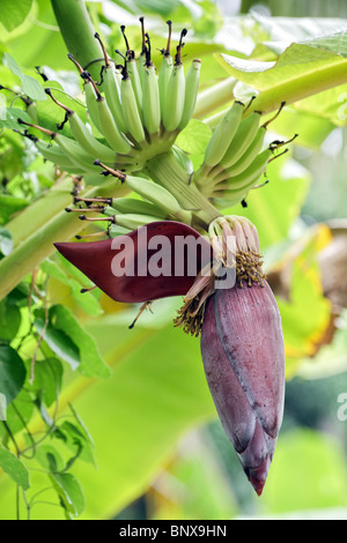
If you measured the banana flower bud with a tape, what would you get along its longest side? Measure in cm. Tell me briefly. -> around 23.4 centimetres
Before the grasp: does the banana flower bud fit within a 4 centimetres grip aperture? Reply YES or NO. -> NO.
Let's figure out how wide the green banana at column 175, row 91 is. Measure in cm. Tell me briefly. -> Close to 1.8 centimetres.
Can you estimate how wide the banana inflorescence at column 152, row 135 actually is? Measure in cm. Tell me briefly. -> Probably around 24.7 centimetres.
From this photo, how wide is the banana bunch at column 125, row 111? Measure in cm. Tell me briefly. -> Approximately 18.8 centimetres.
